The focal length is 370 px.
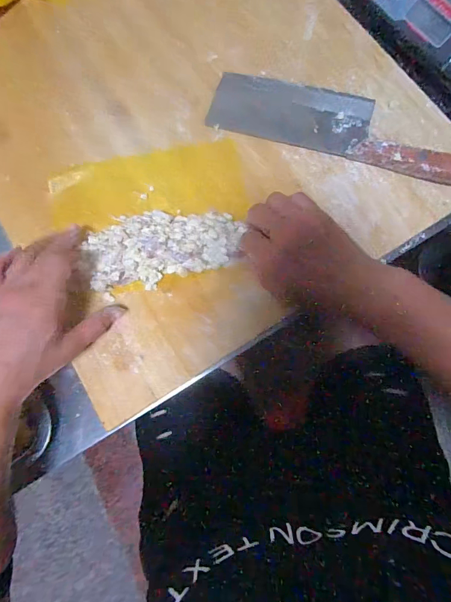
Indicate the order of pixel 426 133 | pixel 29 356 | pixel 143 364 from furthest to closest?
1. pixel 426 133
2. pixel 143 364
3. pixel 29 356

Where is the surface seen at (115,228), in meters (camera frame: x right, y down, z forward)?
(-0.115, -0.076, 0.380)

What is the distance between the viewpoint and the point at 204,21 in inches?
17.23

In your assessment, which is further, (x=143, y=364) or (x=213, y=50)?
(x=213, y=50)

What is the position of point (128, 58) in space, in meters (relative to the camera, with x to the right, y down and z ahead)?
(-0.118, -0.294, 0.431)

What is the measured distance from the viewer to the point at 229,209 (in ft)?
1.289

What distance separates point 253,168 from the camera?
0.403 meters

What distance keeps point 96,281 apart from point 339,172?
11.23 inches

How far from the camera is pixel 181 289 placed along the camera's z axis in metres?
0.378

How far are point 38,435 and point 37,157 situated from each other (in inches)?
11.41

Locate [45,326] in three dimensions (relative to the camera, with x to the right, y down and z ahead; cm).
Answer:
(-14.8, 2.0, 30.2)

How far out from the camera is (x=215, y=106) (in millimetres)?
415

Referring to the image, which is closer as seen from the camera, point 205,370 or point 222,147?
point 205,370

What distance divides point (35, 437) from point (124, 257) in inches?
7.37

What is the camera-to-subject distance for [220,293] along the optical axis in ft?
1.224

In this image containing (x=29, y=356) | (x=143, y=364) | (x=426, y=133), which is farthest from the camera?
(x=426, y=133)

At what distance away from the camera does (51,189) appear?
1.299 feet

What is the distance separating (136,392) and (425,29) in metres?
0.515

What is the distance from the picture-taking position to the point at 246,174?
40.0cm

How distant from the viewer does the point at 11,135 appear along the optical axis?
400 mm

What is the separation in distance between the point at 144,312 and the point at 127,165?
6.71 inches

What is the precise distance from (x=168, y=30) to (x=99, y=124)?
15.2cm

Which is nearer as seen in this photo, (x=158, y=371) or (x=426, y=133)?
(x=158, y=371)
